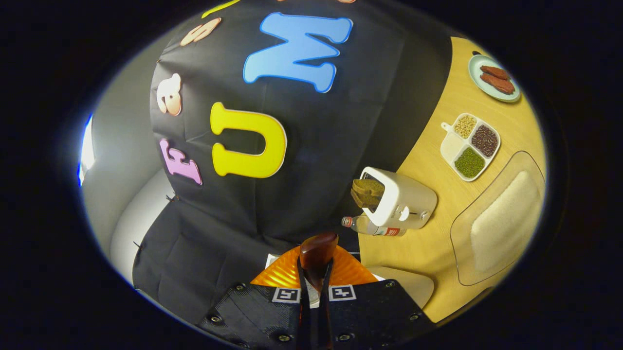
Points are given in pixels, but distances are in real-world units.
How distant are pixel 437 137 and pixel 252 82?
24.22 inches

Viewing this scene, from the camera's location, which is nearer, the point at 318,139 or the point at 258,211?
the point at 318,139

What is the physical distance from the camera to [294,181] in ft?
2.04

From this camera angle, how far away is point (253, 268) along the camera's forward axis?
2.847 feet

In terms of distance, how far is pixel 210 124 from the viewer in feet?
1.61

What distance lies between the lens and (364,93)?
0.38 m

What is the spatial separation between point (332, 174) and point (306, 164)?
105mm

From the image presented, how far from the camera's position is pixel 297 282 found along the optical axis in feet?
0.25

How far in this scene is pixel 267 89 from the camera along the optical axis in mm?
404

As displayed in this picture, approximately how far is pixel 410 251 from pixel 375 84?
57.5cm

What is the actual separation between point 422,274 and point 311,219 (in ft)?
1.79

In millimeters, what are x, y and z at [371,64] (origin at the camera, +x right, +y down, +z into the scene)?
(166, -369, 311)

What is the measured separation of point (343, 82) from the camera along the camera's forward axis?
1.208ft

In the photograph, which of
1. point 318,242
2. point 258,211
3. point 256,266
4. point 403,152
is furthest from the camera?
point 256,266

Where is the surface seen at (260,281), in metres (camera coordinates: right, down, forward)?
(-0.033, 0.073, 0.073)

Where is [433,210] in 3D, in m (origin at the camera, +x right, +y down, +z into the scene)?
(0.319, 0.097, 0.317)

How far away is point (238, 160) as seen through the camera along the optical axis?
57.1cm

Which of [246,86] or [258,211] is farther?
[258,211]

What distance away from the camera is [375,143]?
0.48m

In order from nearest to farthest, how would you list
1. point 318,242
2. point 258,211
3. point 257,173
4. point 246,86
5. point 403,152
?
point 318,242
point 246,86
point 403,152
point 257,173
point 258,211

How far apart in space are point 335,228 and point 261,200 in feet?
1.29

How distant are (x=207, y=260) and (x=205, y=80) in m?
1.27

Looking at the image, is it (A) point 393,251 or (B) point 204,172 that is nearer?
(A) point 393,251
